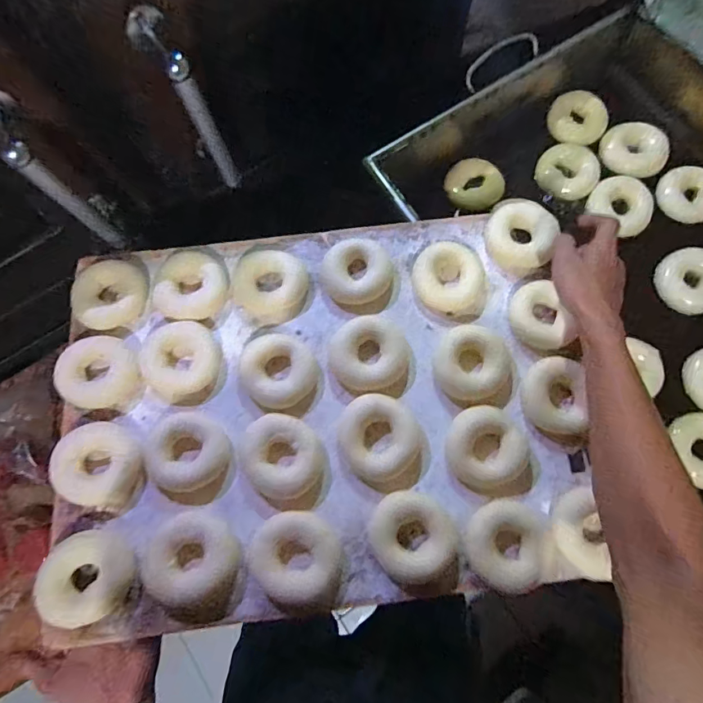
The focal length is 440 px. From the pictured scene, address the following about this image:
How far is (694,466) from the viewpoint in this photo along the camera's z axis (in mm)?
567

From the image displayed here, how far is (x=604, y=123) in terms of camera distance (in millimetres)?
686

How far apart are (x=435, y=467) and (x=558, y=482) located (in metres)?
0.13

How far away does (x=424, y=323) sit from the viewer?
20.65 inches

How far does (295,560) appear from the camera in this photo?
1.437 ft

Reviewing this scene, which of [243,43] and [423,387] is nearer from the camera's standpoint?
[423,387]

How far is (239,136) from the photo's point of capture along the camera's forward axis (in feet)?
2.18

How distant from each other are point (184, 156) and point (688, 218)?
766mm

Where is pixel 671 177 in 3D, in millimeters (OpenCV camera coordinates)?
(486, -265, 666)

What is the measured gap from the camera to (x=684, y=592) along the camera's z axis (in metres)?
0.29

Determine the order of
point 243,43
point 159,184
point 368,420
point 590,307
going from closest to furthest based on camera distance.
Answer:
point 590,307
point 368,420
point 243,43
point 159,184

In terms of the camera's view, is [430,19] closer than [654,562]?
No

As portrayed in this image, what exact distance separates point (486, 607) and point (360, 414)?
0.39 meters

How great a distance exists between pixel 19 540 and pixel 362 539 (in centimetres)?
58.9

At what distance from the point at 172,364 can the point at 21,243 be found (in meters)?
0.34

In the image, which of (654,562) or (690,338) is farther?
(690,338)

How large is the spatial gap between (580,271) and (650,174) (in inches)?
15.65

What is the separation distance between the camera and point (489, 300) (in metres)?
0.53

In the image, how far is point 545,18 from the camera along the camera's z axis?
0.83 meters

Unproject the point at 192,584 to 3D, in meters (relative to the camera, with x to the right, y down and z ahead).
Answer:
(-0.156, 0.228, 0.428)

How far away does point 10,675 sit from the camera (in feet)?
2.23

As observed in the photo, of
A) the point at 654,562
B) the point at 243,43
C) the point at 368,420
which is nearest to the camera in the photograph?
the point at 654,562

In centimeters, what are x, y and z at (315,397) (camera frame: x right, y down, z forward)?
(-4.1, 5.3, 49.7)
